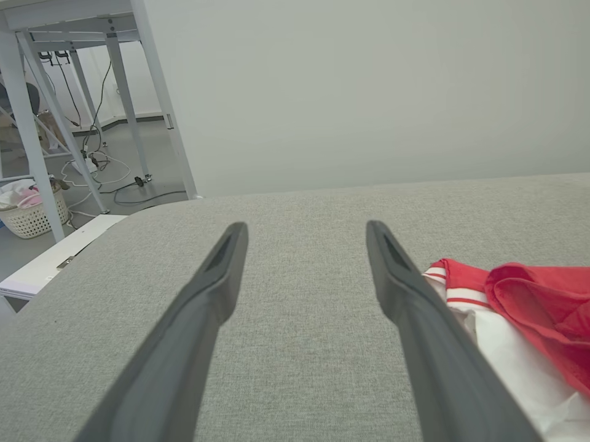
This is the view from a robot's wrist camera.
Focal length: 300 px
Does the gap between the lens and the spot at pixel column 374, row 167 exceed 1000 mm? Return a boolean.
false
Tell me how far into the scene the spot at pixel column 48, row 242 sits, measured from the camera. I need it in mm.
1198 mm
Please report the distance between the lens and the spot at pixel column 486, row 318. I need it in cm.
20.9 cm
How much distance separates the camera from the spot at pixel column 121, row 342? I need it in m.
0.267 m
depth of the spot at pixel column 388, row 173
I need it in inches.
27.8 in
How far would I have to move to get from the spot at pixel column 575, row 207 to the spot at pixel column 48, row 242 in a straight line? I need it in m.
1.596 m
